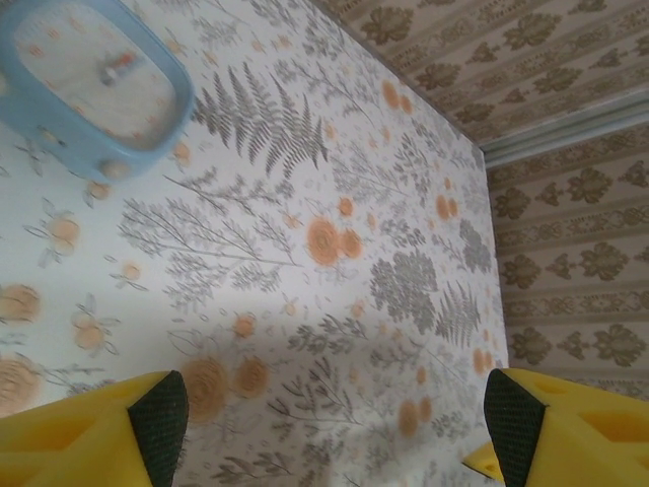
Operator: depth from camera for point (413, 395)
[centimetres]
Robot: 44.7 centimetres
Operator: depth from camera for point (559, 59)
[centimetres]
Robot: 58.3 centimetres
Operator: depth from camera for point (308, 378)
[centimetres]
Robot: 33.2 centimetres
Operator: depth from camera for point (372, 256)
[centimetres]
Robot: 43.4 centimetres
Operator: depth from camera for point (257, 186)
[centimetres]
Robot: 32.7 centimetres
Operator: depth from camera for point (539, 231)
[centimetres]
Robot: 75.9 centimetres
